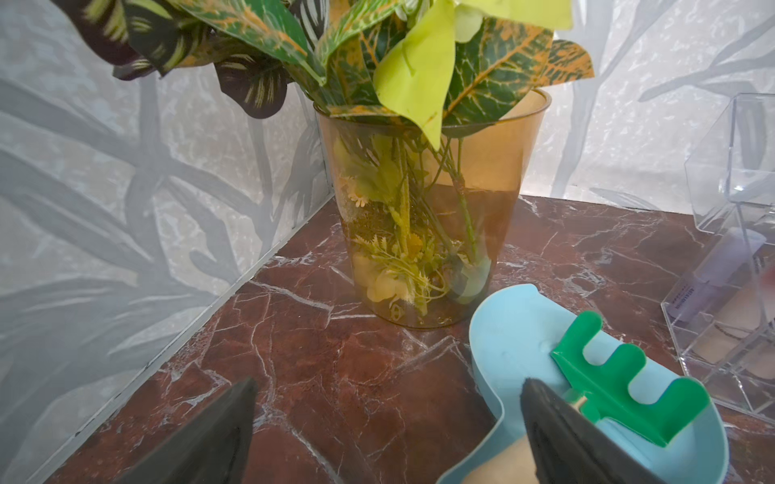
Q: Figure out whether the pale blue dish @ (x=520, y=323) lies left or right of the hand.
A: Right
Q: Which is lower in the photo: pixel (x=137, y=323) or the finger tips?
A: The finger tips
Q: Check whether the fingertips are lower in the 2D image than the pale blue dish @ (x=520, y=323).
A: Yes
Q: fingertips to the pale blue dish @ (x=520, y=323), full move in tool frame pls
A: 11.8 cm right, then 7.9 cm down, then 11.8 cm forward
